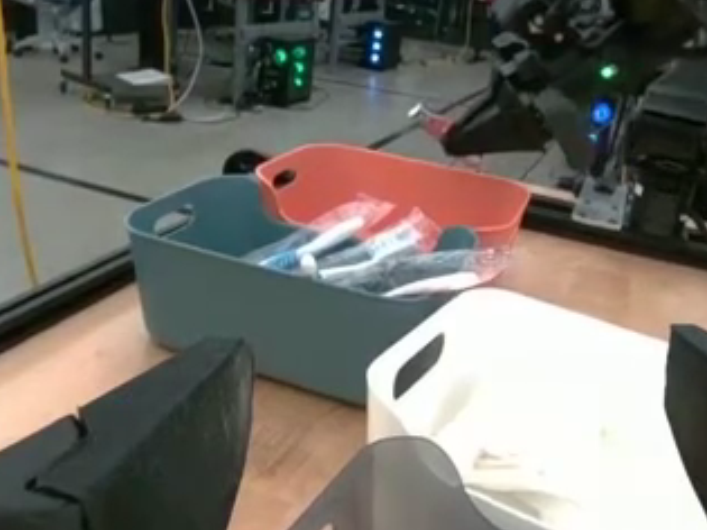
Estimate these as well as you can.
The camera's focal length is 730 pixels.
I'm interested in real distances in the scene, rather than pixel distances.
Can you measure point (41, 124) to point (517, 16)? ~3806 mm
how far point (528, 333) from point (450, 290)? ~46 mm
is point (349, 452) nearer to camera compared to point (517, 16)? yes
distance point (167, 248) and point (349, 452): ~149 mm
